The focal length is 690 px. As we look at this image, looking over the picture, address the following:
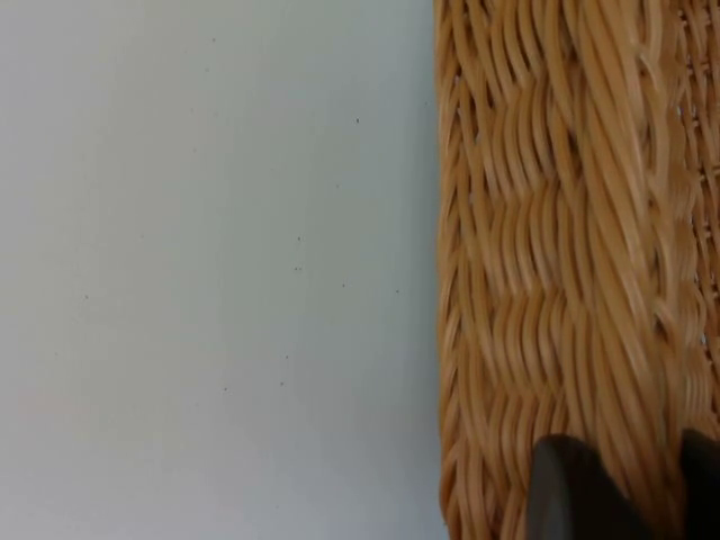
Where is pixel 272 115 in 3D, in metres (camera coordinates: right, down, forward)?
(-0.033, -0.060, 0.247)

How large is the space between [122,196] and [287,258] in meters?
0.058

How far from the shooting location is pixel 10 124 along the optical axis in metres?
0.208

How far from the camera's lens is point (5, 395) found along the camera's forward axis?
19.4 centimetres

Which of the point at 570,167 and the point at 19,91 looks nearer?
the point at 570,167

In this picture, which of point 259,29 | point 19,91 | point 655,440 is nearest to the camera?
point 655,440

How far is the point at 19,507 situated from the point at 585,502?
16.3cm

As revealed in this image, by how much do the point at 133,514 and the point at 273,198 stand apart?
0.112 meters

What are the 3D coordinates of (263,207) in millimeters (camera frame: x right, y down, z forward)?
(-35, -26, 241)

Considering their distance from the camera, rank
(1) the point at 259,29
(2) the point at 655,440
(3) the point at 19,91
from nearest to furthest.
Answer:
(2) the point at 655,440 → (3) the point at 19,91 → (1) the point at 259,29

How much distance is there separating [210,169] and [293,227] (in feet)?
0.118

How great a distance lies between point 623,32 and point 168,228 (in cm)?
16.0

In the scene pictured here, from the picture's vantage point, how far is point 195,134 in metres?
0.246

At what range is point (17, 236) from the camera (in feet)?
0.667

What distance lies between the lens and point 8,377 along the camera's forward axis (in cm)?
19.5

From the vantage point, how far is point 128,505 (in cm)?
20.8

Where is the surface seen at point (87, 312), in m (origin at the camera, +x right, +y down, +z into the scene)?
(-0.085, 0.009, 0.212)

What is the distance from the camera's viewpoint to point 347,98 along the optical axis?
0.264m

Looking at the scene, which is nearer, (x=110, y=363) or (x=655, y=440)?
(x=655, y=440)

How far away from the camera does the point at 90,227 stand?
0.712 ft

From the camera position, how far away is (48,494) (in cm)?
19.6

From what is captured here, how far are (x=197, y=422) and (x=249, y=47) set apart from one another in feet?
0.451

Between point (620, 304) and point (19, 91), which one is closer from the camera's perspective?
point (620, 304)
